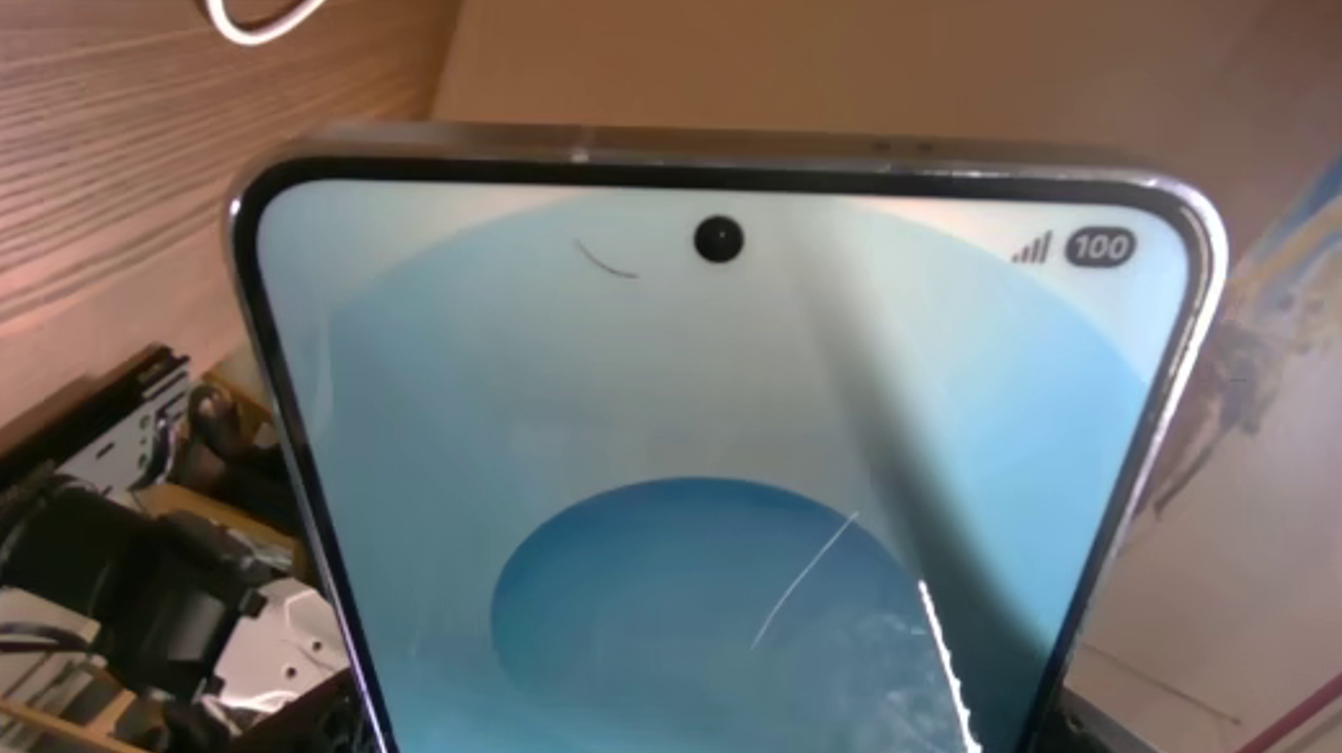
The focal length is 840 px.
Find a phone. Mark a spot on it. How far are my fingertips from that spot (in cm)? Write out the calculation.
Where the fingertips would meet: pixel (697, 711), depth ≈ 9.5 cm
Phone: pixel (723, 388), depth ≈ 6.9 cm
Forward = object depth - fingertip depth = 6.9 - 9.5 = -2.6 cm
Right of the fingertips ≈ 0.2 cm
Down from the fingertips ≈ -3.6 cm
Straight-line distance = sqrt(forward^2 + right^2 + down^2) = sqrt((-2.6)^2 + 0.2^2 + (-3.6)^2) = 4.4 cm
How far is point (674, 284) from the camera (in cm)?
6.5
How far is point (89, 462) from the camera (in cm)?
50.6
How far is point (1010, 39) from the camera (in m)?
0.735
